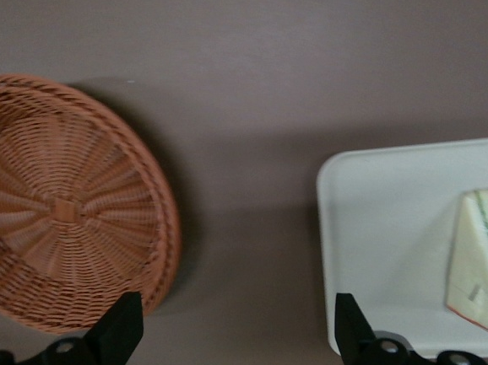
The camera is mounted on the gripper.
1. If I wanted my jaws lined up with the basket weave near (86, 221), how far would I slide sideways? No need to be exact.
left: 20 centimetres
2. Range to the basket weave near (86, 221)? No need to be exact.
38 centimetres
